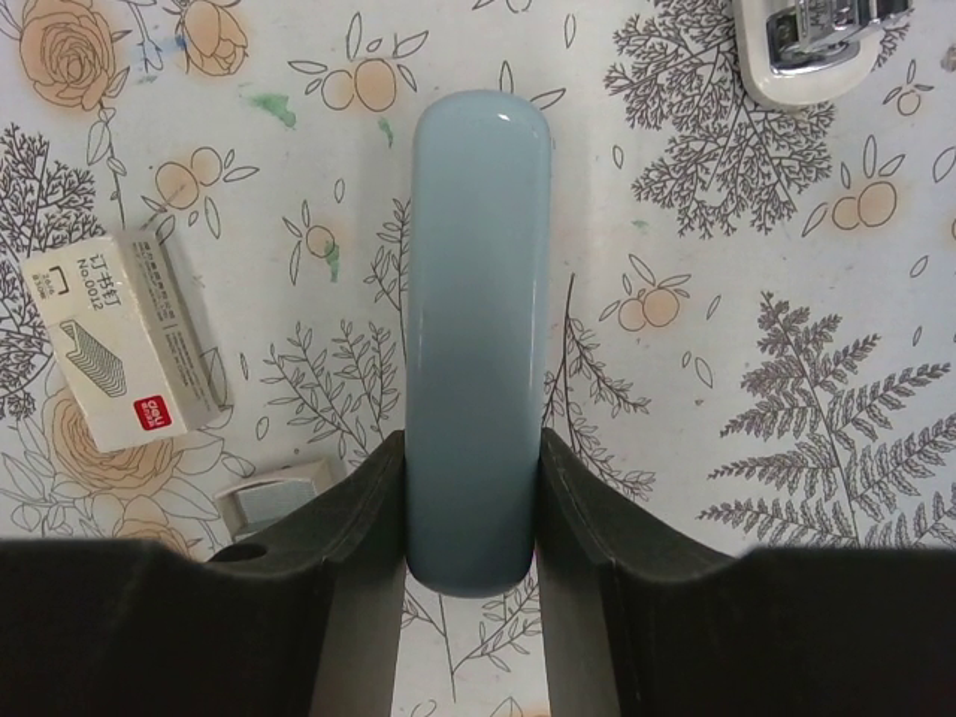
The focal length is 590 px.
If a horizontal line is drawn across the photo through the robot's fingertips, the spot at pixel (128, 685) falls below it.
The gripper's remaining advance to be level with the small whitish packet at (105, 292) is 2.6 cm.
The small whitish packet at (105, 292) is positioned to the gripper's left.
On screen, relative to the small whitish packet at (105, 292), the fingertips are lower.
